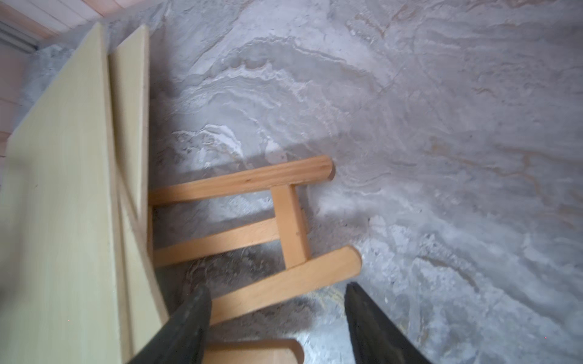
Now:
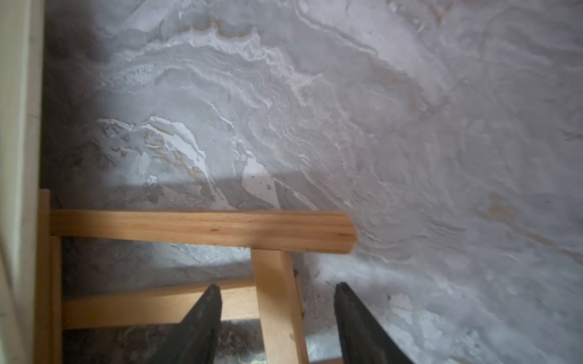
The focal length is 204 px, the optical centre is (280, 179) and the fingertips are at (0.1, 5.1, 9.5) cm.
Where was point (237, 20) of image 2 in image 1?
[257, 57]
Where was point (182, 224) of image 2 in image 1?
[229, 181]
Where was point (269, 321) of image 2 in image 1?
[284, 228]
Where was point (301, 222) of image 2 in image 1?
[300, 164]
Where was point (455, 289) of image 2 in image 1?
[414, 206]
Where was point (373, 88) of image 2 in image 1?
[345, 83]
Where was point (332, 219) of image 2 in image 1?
[317, 159]
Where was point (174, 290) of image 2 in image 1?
[224, 232]
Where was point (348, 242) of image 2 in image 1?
[329, 170]
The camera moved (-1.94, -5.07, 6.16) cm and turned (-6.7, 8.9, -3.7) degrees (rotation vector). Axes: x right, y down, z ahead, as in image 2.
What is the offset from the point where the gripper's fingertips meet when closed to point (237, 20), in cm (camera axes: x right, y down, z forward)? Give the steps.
Same point in image 1: (257, 57)
Lens distortion: small
With the camera's turn undone = (257, 57) rotated by (6.7, -8.9, 3.7) degrees = (230, 15)
Disparity in x = 230 - 237 = -7 px, too small to triangulate
Depth by eye ~ 14.7 cm
Right of the camera ~ -3.1 cm
Down from the camera ~ -10.7 cm
Offset = (right, down, depth) - fingertips = (-3.1, -10.7, 14.7) - (0.1, 5.1, 9.5) = (-3.2, -15.8, 5.2) cm
Is that point where the fingertips would close? no
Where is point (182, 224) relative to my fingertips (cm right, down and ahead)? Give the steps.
Same point in image 1: (229, 181)
Lens distortion: small
With the camera's turn undone = (229, 181) rotated by (6.7, -8.9, 3.7) degrees = (194, 152)
Disparity in y = 152 - 224 = -72 px
Pixels from centre = 152 - 179 = -27 px
Depth = (focal length * move down - pixels from centre * move ahead) / disparity = (204 * (-5.07) - (-27) * 6.16) / (-72) = (-1034.28 - (-166.32)) / (-72) = -867.96 / (-72) = 12.1 cm
Right of the camera ~ -5.7 cm
Down from the camera ~ 2.5 cm
Offset = (right, down, depth) - fingertips = (-5.7, 2.5, 12.1) - (0.1, 5.1, 9.5) = (-5.8, -2.6, 2.6) cm
Is that point where the fingertips would close? no
